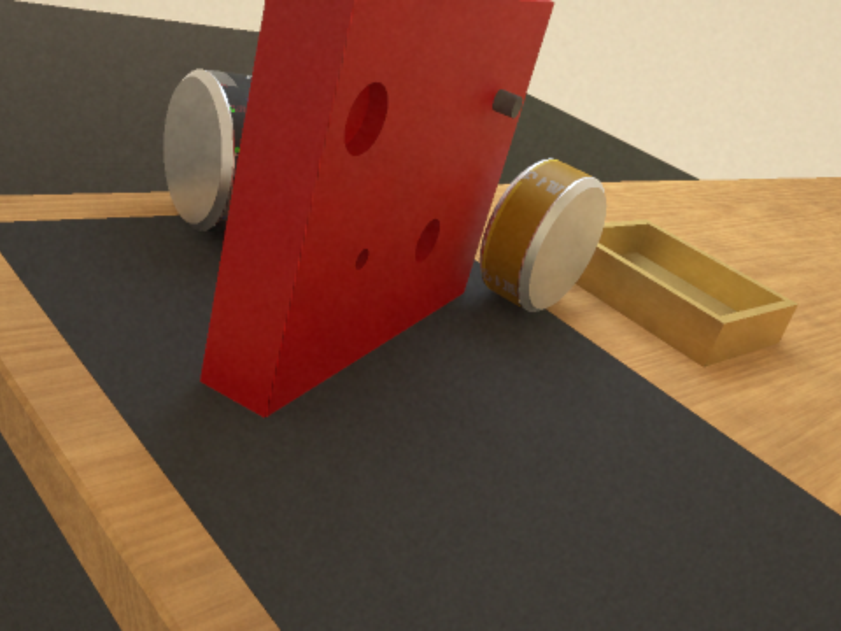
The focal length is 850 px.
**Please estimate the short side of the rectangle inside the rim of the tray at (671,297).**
approximately 3.4 inches

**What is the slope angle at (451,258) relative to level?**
approximately 90°

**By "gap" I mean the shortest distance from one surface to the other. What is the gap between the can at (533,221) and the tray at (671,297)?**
approximately 0.8 inches

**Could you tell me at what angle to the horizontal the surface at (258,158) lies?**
approximately 90°

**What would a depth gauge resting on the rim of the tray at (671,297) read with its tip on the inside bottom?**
approximately 0.9 inches

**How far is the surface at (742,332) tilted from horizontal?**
approximately 90°

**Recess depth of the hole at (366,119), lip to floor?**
approximately 0.3 inches

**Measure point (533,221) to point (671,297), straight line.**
approximately 4.4 inches

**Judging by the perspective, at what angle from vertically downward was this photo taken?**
approximately 64°

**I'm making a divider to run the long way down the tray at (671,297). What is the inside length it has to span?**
approximately 4.6 inches

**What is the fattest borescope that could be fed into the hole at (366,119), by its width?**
approximately 1.1 inches

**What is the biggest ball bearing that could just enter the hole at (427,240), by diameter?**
approximately 0.9 inches

